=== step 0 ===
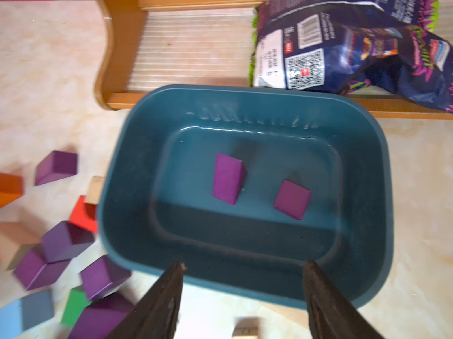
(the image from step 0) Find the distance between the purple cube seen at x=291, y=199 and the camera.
approx. 7 in
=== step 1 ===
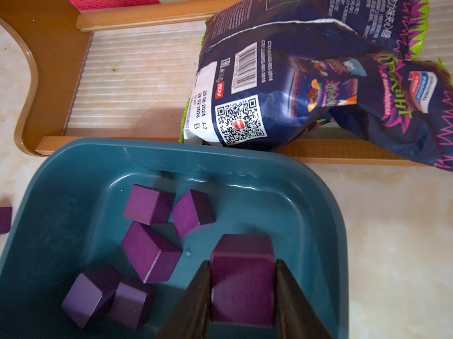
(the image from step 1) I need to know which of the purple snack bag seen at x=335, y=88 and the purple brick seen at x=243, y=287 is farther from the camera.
the purple snack bag
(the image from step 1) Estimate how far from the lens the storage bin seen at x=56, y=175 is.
approx. 7 in
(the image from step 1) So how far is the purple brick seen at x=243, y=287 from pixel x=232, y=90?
approx. 4 in
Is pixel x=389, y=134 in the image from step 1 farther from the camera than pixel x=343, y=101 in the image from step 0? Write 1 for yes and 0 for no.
0
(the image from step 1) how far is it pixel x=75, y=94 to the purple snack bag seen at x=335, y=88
approx. 13 in
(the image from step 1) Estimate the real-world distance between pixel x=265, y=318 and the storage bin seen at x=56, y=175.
approx. 8 in
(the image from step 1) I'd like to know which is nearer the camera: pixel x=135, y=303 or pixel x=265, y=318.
pixel x=265, y=318
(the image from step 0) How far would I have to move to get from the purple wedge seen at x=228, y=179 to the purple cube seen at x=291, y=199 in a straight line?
approx. 3 in
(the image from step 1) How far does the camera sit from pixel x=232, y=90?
approx. 5 in
